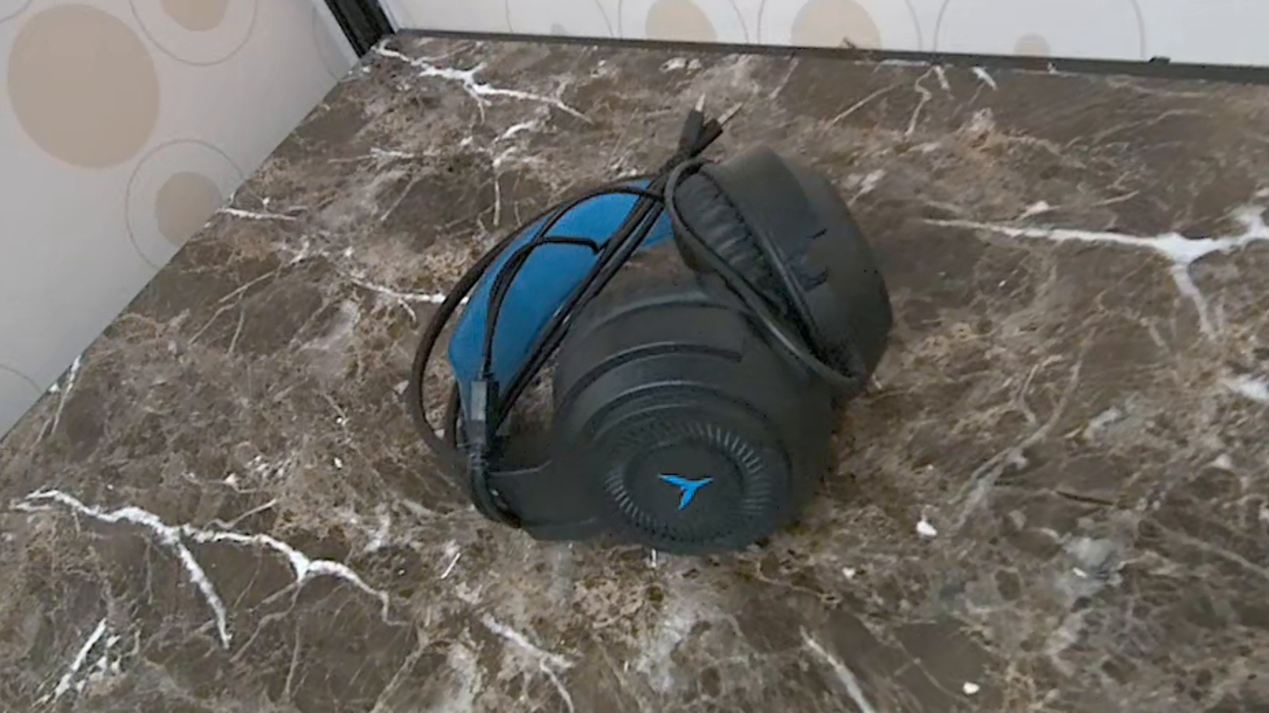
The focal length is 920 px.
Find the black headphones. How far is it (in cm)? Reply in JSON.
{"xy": [708, 359], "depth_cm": 29.3}
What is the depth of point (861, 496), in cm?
34.8
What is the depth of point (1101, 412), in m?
0.331
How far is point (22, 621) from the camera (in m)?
0.496
